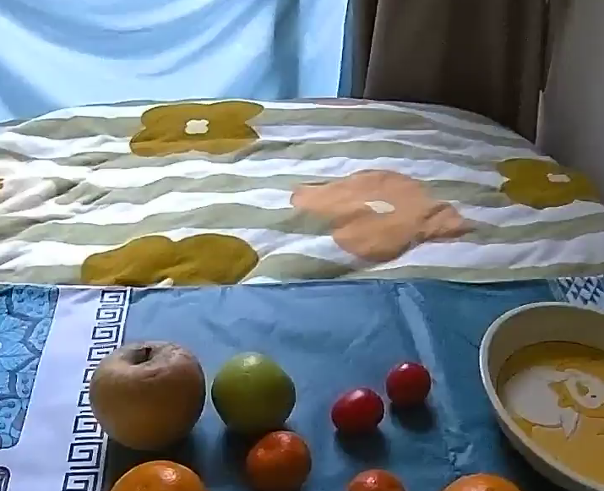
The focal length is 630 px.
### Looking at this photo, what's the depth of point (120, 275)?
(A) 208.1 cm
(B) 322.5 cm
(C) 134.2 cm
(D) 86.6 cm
(D)

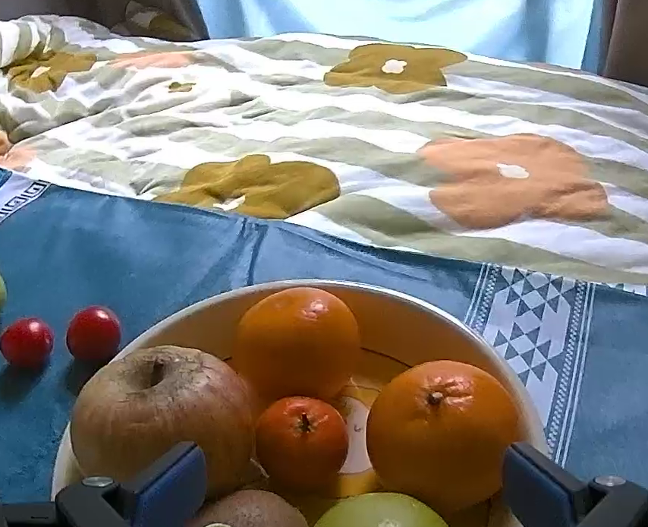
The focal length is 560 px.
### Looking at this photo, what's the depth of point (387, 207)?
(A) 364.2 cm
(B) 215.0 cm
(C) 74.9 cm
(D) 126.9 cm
(C)

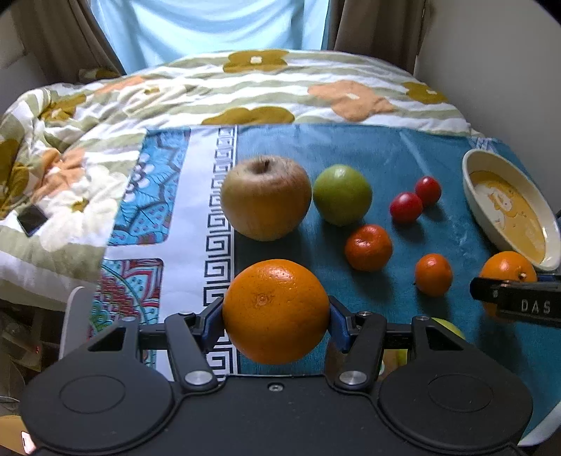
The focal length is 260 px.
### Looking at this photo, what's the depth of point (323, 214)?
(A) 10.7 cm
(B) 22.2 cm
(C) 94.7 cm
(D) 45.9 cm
(B)

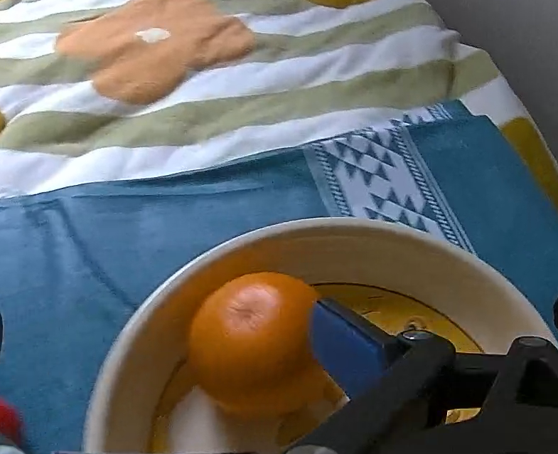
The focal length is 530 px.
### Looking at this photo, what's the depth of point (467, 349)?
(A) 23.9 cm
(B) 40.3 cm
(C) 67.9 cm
(A)

